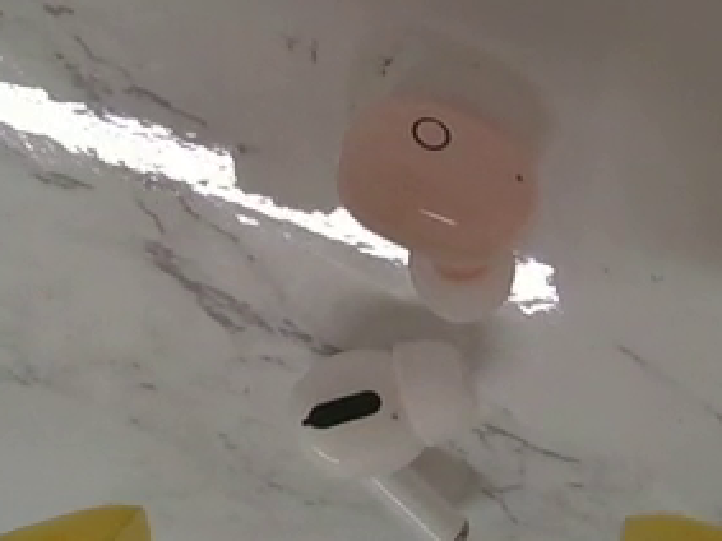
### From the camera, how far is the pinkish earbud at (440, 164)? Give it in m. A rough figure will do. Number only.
0.10

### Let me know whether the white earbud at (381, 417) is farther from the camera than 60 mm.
yes

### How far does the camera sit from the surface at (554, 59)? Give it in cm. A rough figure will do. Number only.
11

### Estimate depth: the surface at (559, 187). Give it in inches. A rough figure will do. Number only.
4

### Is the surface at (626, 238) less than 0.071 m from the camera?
no

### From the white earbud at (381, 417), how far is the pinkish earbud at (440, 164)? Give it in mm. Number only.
33

